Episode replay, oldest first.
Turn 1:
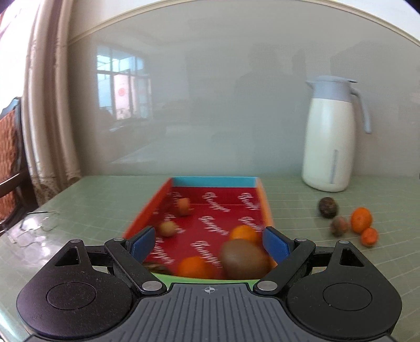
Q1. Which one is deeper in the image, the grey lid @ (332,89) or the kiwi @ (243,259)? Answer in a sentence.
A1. I think the grey lid.

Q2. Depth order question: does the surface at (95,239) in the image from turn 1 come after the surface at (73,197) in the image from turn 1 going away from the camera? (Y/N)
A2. N

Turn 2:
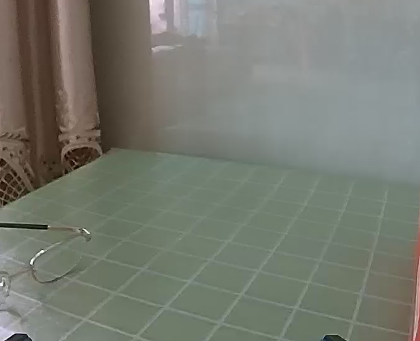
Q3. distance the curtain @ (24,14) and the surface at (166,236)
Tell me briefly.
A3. Best guess: 41.3 cm.

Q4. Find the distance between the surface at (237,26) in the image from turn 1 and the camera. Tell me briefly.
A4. Somewhere near 41.2 cm.

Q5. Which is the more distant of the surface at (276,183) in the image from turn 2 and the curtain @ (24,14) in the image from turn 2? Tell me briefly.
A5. the curtain @ (24,14) in the image from turn 2

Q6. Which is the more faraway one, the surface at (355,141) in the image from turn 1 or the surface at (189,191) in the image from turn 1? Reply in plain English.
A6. The surface at (355,141) in the image from turn 1, I'd say.

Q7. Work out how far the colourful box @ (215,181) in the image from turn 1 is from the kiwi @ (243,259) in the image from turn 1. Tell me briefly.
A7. Looks like 20.5 cm.

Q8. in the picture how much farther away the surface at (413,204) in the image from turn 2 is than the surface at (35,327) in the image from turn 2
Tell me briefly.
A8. Close to 19.3 cm.

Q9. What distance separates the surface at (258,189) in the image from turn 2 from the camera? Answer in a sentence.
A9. The surface at (258,189) in the image from turn 2 sits about 49.4 cm away.

